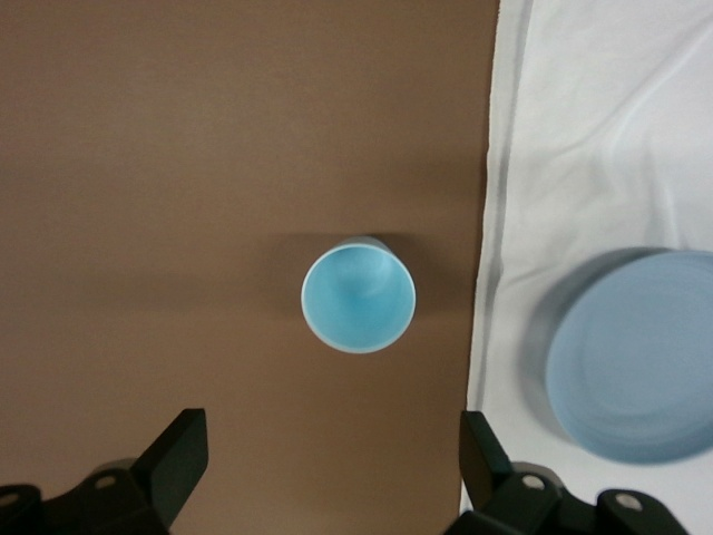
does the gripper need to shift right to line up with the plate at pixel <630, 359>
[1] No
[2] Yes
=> [2] Yes
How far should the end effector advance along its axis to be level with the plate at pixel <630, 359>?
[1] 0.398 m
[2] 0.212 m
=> [2] 0.212 m
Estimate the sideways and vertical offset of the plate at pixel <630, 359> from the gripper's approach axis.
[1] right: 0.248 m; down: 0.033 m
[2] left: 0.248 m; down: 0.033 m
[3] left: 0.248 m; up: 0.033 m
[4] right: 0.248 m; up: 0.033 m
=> [1] right: 0.248 m; down: 0.033 m
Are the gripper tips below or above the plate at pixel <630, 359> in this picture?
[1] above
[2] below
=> [2] below
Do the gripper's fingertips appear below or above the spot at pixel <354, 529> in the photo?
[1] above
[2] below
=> [1] above
